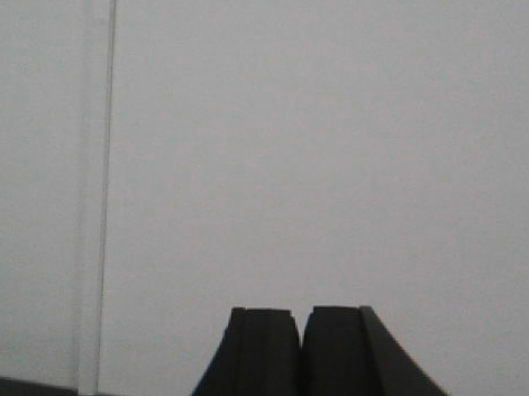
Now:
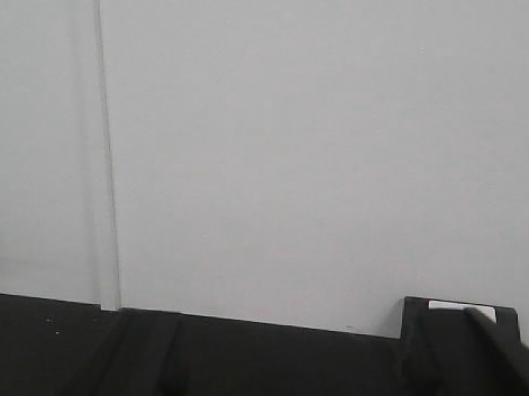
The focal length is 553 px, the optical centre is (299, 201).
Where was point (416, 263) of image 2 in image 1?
hidden
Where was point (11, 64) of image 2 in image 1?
[21, 155]
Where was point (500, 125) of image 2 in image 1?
[466, 234]
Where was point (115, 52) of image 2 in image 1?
[119, 150]
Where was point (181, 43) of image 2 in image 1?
[180, 145]
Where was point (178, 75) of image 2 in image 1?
[175, 174]
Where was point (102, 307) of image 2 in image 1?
[79, 393]
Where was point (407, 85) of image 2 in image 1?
[382, 194]
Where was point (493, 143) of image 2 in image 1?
[460, 250]
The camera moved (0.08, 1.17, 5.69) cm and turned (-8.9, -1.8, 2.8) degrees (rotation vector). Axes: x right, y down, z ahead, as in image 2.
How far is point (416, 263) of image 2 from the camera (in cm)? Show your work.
Match in image 1: hidden, so can't triangulate
Depth by eye ≈ 76.1 cm
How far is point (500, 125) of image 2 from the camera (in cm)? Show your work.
Match in image 1: (466, 234)
Lens distortion: small
With the camera's turn undone = (466, 234) rotated by (8.9, 1.8, -2.8) degrees = (485, 139)
Disparity in x = 485 - 500 = -15 px
Pixels from centre = 485 - 299 = 186 px
Depth = (focal length × move right - pixels from centre × move ahead) / disparity = (553 × 0.08 - 186 × 5.69) / (-15) = (44.24 - 1058.34) / (-15) = -1014.1 / (-15) = 67.6 cm
